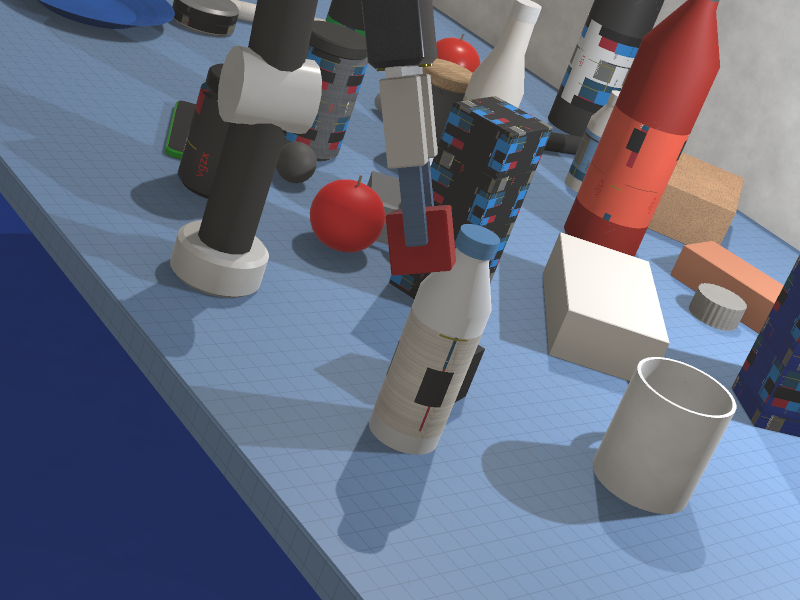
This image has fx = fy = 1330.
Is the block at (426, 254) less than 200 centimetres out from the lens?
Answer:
yes
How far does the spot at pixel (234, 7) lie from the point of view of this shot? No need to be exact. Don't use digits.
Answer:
one hundred seventy-four centimetres
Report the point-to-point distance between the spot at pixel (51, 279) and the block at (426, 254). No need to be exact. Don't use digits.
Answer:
two hundred twenty-six centimetres
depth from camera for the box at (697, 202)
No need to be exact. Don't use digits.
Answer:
one hundred fifty-eight centimetres
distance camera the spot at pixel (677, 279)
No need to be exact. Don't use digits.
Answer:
one hundred forty-nine centimetres
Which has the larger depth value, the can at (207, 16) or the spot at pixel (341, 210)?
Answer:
the can at (207, 16)
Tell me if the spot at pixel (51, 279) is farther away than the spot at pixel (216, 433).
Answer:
yes
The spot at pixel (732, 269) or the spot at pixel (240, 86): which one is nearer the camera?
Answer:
the spot at pixel (240, 86)
